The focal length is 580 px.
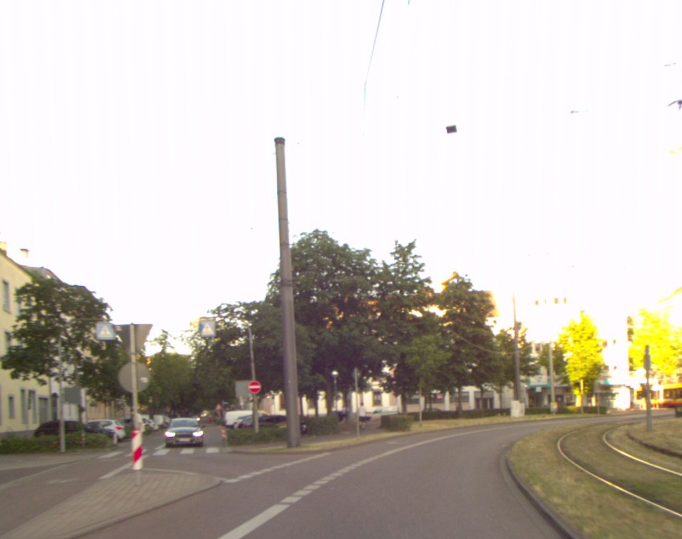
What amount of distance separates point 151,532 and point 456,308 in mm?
39798

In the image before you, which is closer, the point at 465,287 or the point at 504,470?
the point at 504,470

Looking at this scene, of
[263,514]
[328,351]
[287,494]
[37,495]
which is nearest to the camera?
[263,514]

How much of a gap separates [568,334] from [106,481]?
55.4 m

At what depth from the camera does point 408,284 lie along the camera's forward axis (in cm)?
3988

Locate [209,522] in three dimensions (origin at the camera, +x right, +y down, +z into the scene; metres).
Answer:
(-1.91, 3.60, 7.71)

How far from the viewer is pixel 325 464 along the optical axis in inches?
604

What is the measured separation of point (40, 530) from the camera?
24.0ft

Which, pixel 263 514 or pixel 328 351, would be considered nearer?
pixel 263 514

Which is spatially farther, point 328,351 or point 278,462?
point 328,351

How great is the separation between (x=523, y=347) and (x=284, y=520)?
4575cm

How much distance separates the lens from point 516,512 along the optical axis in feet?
26.3

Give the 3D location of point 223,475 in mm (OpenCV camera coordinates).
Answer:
(-2874, 4927, 13286)

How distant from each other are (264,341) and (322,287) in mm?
9216

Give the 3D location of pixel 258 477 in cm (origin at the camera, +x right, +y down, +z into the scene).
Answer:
(-192, 470, 1249)

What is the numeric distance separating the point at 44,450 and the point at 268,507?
860 inches

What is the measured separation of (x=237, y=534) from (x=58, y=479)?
10.2 m

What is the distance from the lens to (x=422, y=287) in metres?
40.9

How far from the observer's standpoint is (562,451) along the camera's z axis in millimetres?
17067

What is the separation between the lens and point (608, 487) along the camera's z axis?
9584 mm

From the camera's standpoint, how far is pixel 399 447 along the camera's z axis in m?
20.8

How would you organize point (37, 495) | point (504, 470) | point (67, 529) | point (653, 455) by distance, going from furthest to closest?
point (653, 455) > point (504, 470) > point (37, 495) > point (67, 529)

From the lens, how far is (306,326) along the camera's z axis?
35.3 meters
